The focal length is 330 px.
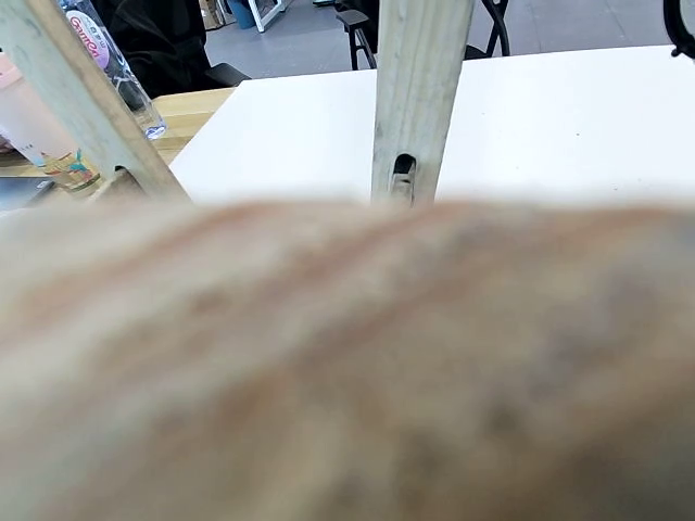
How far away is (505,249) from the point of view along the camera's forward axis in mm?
74

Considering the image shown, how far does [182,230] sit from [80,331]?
0.028 meters

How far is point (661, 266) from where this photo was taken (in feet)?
0.232

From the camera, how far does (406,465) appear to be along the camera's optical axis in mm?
44

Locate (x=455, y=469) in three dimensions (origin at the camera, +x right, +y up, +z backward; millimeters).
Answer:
(13, -24, -44)

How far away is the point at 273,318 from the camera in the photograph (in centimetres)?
6.1

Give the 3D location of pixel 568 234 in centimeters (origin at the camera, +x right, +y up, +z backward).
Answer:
(4.9, 1.2, -7.6)

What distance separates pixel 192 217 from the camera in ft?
0.260

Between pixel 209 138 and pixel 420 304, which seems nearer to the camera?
pixel 420 304

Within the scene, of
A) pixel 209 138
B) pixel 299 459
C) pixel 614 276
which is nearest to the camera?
pixel 299 459

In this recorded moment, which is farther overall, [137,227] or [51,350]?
[137,227]

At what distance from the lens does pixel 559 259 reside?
0.232 feet

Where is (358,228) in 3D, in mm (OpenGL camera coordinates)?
(0, 13, -75)

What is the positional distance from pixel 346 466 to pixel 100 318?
0.051m

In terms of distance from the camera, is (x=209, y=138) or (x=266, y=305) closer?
(x=266, y=305)

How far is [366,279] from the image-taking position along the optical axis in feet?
0.226

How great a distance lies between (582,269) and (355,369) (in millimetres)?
53

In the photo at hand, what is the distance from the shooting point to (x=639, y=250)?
7.3 centimetres

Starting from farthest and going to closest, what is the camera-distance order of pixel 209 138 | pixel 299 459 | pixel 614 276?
pixel 209 138 → pixel 614 276 → pixel 299 459

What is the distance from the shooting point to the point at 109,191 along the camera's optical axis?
0.102 metres

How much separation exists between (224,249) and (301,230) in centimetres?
1.8

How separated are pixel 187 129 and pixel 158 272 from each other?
1.540ft

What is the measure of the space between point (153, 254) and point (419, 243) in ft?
0.189
